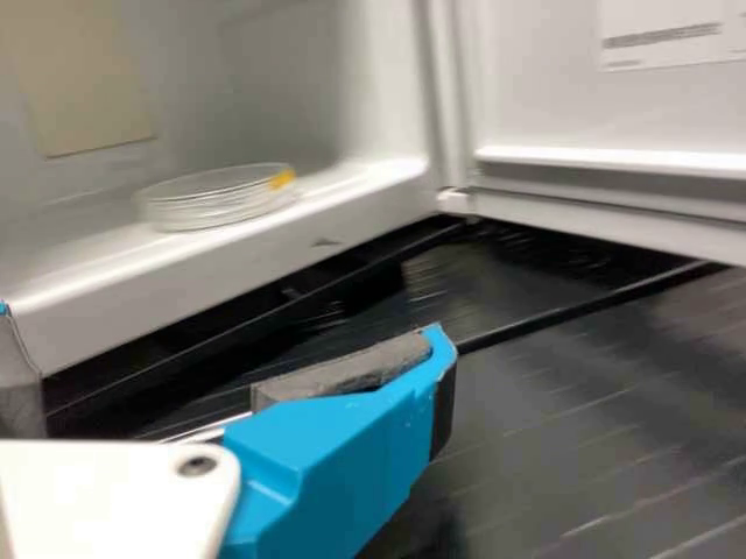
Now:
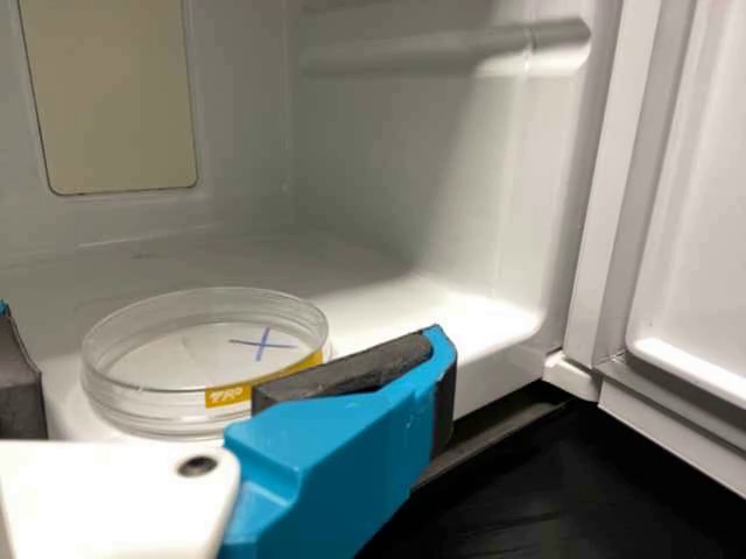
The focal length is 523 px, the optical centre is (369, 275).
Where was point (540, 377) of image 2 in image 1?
[436, 210]
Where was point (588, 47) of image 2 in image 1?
out of view
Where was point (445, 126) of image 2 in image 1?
[332, 34]
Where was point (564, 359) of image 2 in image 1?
[452, 191]
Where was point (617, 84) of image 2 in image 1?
out of view
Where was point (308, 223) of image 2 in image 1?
[256, 153]
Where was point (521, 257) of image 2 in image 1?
[403, 119]
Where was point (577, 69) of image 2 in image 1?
out of view
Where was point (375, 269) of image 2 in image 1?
[310, 166]
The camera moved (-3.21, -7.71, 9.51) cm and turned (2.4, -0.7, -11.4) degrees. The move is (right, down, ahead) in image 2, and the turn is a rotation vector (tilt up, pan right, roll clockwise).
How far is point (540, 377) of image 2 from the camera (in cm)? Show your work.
In image 1: (436, 210)
Lens distortion: small
With the camera's turn undone = (436, 210) rotated by (-2.4, 0.7, 11.4) degrees = (452, 247)
Parallax in y = 247 - 377 = -130 px
Pixels from centre = 247 - 275 = -28 px
Depth = (focal length * move down - pixels from centre * move ahead) / parallax = (523 * (-7.71) - (-28) * 9.51) / (-130) = (-4032.33 - (-266.28)) / (-130) = -3766.05 / (-130) = 29.0 cm
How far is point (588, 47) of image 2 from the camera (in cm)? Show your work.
In image 1: out of view, so can't triangulate
Estimated depth ~ 23.0 cm
